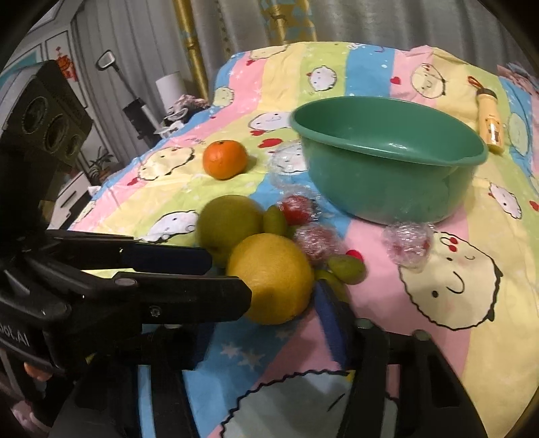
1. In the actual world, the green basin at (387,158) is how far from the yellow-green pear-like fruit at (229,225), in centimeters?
Estimated: 11.0 cm.
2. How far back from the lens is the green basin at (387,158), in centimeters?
The camera is 10.0 cm from the green basin at (387,158).
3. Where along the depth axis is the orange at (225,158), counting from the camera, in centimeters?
Around 25.3 cm.
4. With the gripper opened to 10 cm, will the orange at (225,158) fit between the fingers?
Yes
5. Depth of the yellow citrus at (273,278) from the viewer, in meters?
Roughly 0.104 m from the viewpoint.
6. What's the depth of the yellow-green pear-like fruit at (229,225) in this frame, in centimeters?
Estimated at 14.0 cm.
